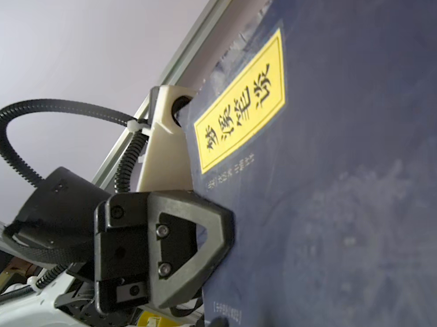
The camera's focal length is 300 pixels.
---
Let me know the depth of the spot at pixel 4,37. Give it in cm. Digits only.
63.1
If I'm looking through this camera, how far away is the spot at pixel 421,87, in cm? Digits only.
5.1
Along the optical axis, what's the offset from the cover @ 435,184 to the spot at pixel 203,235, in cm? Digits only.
11.6
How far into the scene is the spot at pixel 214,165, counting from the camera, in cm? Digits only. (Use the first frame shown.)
14.8
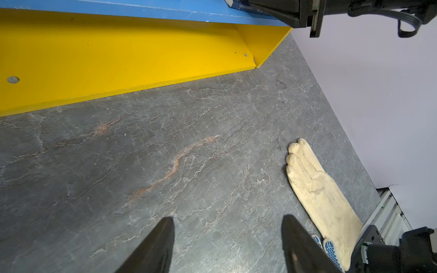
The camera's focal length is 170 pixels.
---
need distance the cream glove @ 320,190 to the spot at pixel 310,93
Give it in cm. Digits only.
31.9
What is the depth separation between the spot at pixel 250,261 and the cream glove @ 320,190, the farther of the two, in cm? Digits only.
11.9
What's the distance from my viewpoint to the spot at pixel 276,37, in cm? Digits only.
40.6
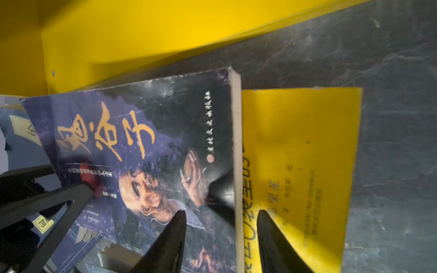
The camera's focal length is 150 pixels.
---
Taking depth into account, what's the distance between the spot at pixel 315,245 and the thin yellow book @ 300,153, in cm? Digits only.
5.3
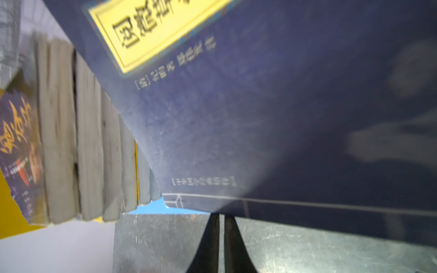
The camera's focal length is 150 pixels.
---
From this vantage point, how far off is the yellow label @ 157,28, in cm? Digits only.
6.6
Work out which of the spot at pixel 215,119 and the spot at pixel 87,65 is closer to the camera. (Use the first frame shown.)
spot at pixel 215,119
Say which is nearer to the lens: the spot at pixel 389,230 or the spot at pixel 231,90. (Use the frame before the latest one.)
spot at pixel 231,90
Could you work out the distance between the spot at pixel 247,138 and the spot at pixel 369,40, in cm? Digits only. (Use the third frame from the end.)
53.3
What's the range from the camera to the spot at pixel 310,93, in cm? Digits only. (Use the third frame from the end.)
57.0
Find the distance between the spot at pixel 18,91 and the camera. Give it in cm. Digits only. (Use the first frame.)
66.2
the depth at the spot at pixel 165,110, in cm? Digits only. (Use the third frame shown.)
10.0
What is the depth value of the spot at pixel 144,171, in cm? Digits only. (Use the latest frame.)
16.3
